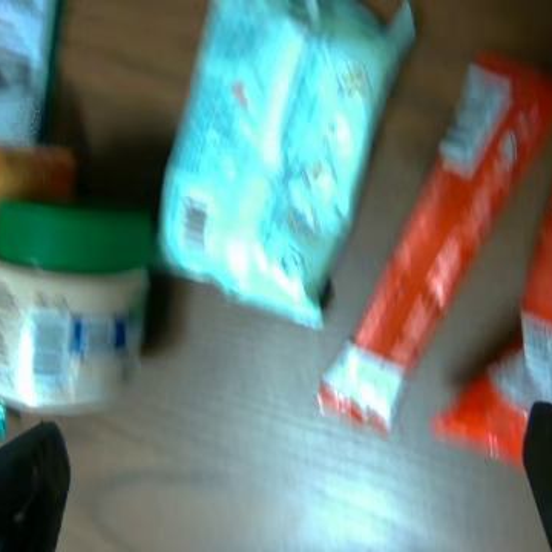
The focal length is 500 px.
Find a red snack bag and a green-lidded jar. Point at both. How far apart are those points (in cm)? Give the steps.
Red snack bag: pixel (508, 115), depth ≈ 18.0 cm
Green-lidded jar: pixel (71, 252), depth ≈ 19.3 cm
Gap across the image ≈ 17.1 cm
Depth gap = 19.3 − 18.0 = 1.3 cm
Distance = √(gap across the image² + depth gap²) = √(17.1² + 1.3²) = 17.1 cm
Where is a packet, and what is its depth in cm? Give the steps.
Position in the image: (299, 59)
Opposite edges: (185, 109), (363, 166)
Size in pixels = √((363 − 185)² + (166 − 109)²) = 187 px
Real size ≈ 7.6 cm
Depth = focal length × real size / size in pixels = 500 × 7.6 / 187 = 20.3 cm
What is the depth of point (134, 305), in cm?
21.4
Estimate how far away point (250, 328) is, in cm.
23.3
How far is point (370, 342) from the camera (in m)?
0.208
